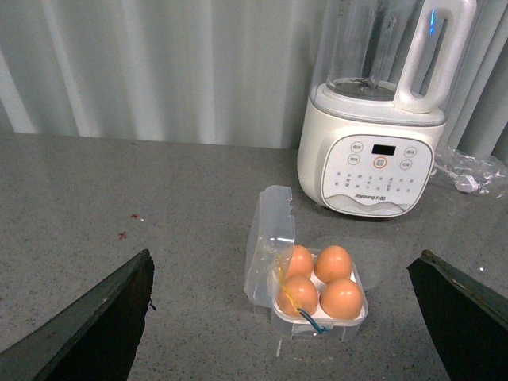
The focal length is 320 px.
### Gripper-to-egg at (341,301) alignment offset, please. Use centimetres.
You'd go 7.8cm right and 17.7cm down.

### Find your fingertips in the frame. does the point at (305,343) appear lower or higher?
The point at (305,343) is lower in the frame.

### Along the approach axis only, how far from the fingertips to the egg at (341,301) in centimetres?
Roughly 14.0cm ahead of the tips.

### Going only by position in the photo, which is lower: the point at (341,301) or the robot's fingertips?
In the photo, the point at (341,301) appears lower than the robot's fingertips.

